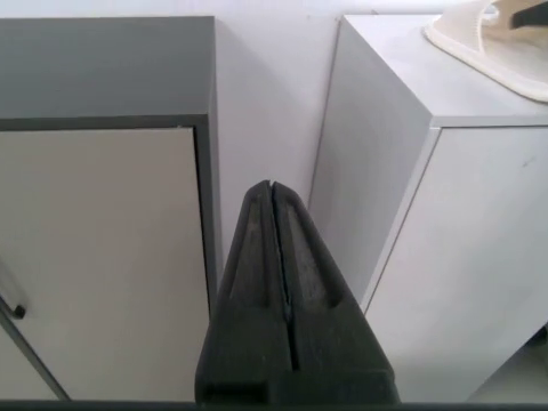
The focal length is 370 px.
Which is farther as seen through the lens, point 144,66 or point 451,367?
point 451,367

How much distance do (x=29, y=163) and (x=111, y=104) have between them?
72mm

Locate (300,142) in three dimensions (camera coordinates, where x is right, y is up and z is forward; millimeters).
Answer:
(38, 92, 550)

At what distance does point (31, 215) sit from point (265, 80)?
1.057 feet

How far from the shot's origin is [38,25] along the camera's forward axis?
1.280 ft

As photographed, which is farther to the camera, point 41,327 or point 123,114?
point 41,327

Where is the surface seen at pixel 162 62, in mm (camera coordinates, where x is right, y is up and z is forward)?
(-99, 127, 324)

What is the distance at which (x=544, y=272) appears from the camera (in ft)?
1.255

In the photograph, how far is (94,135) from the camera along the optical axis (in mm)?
243

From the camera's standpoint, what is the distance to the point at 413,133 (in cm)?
28.2

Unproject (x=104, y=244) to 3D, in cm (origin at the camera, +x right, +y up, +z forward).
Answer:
(-14.6, -3.4, 30.8)

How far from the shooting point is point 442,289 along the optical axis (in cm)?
38.8

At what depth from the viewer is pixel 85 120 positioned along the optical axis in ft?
0.808

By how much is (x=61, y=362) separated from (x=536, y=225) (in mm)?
524

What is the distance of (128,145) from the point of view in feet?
0.820

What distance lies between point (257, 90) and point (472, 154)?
29.2 cm

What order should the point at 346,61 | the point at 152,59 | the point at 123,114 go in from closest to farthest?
the point at 123,114, the point at 152,59, the point at 346,61

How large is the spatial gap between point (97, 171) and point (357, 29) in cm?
29.5

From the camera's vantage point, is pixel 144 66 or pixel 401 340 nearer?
pixel 144 66

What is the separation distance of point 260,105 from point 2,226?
0.338 m

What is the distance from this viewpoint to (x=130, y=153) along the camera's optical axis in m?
0.254

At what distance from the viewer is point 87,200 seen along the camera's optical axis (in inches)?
10.87

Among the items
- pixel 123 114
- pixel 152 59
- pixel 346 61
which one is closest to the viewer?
pixel 123 114
